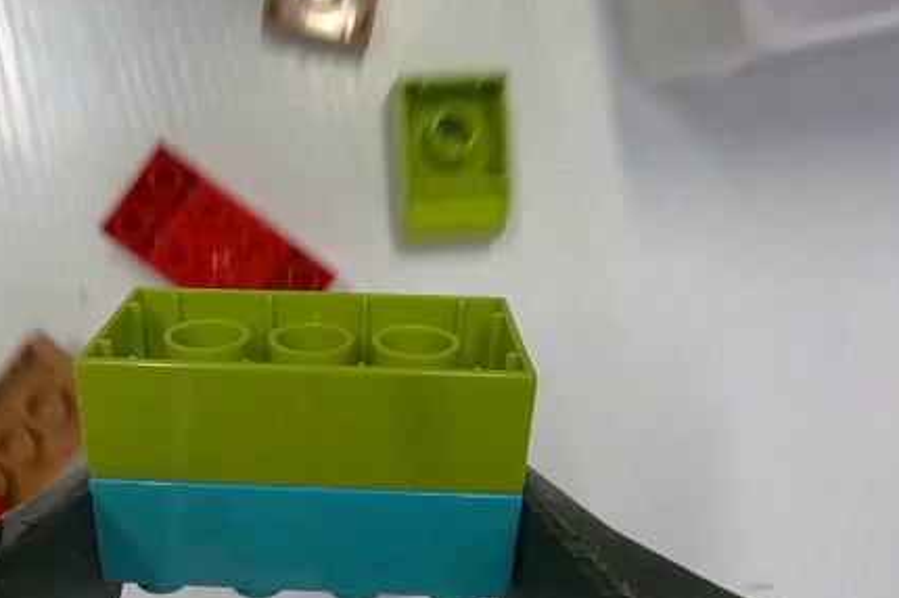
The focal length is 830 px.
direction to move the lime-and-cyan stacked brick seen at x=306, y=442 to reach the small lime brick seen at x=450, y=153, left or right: right
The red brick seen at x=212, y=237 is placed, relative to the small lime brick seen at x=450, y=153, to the left in this shot.
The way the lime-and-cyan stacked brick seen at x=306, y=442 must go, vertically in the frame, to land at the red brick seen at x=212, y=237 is up.
